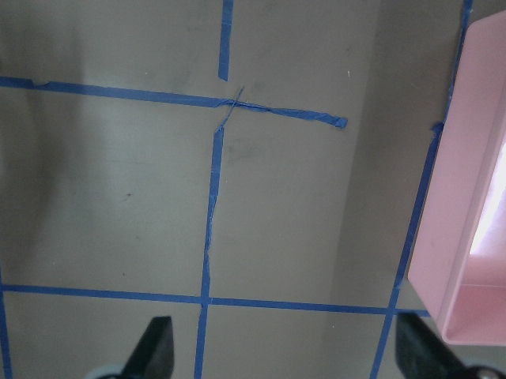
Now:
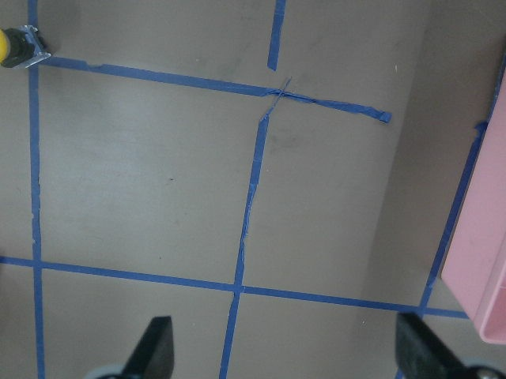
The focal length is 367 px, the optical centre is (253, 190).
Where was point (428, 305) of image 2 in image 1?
[397, 306]
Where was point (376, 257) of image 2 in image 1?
[342, 262]
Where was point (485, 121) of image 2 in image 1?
[440, 123]
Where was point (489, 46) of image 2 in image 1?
[440, 47]
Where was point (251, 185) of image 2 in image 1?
[211, 196]
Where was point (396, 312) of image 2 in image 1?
[366, 314]
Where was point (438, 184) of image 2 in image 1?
[398, 186]
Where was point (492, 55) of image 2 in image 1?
[444, 56]
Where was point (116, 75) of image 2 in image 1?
[64, 92]
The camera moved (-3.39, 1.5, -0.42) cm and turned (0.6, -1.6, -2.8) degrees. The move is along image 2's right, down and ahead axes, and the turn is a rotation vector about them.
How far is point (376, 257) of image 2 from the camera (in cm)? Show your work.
Same point in image 1: (342, 262)
Lens distortion: small
With the camera's turn undone = (342, 262) rotated by (-0.6, 1.6, 2.8) degrees = (349, 271)
Parallax in x = 349 - 376 = -27 px
Pixels from centre = 349 - 253 = 96 px
Depth = (focal length * move right - pixels from centre * move ahead) / parallax = (367 * (-3.39) - 96 * (-0.42)) / (-27) = (-1244.13 - (-40.32)) / (-27) = -1203.81 / (-27) = 44.6 cm
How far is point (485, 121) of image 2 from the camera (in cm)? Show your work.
Same point in image 1: (440, 123)
Lens distortion: small
With the camera's turn undone = (440, 123) rotated by (-0.6, 1.6, 2.8) degrees = (456, 136)
Parallax in x = 456 - 485 = -29 px
Pixels from centre = 456 - 253 = 203 px
Depth = (focal length * move right - pixels from centre * move ahead) / parallax = (367 * (-3.39) - 203 * (-0.42)) / (-29) = (-1244.13 - (-85.26)) / (-29) = -1158.87 / (-29) = 40.0 cm
